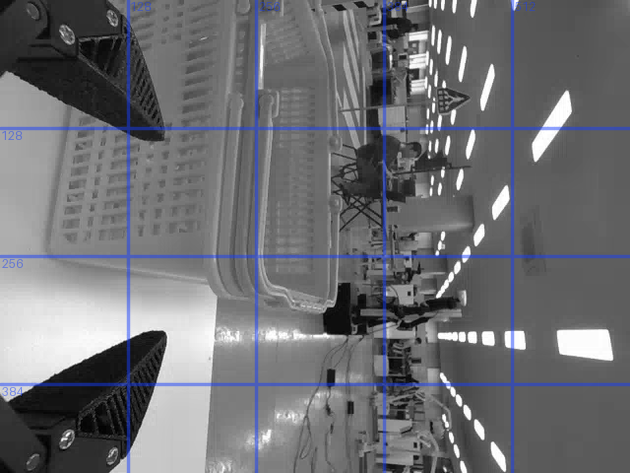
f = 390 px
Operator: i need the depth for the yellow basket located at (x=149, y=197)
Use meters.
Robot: About 0.30 meters
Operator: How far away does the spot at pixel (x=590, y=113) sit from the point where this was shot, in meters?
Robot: About 3.63 meters
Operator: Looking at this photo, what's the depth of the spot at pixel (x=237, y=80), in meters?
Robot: About 0.29 meters
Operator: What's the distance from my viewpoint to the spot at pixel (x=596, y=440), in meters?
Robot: About 3.73 meters
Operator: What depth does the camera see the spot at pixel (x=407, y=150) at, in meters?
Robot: About 4.89 meters
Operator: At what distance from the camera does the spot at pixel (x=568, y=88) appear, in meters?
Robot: About 4.04 meters
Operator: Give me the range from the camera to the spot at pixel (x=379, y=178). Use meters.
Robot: About 4.82 meters
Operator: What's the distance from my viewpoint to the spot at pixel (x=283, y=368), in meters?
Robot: About 3.07 meters
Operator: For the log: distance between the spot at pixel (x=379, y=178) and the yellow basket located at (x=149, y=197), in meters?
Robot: About 4.65 meters
